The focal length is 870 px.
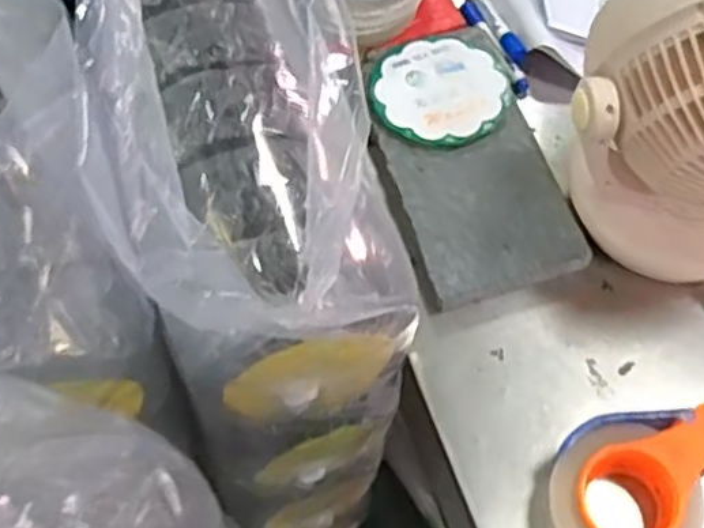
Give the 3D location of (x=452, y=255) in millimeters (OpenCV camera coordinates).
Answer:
(95, -9, 792)

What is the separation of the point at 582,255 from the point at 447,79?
22.8 cm

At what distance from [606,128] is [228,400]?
36.7 centimetres

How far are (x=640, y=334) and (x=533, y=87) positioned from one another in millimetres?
293

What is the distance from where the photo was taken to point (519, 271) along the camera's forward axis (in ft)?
2.61

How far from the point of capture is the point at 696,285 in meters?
0.80

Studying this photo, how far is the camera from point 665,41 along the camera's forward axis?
59.8 cm

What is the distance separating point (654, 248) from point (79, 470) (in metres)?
0.51

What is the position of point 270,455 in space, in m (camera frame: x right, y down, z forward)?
(-0.076, 0.184, 0.854)

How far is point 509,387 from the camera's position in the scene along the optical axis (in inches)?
30.00

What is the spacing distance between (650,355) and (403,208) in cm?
26.6

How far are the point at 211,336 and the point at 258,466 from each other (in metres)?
0.27

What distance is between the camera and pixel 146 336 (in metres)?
0.71

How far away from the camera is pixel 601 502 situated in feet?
2.32

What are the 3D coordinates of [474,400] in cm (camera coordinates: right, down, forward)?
(10.9, 11.9, 75.6)

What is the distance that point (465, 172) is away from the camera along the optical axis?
0.84 meters

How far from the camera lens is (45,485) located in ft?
1.86

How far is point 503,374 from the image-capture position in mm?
766
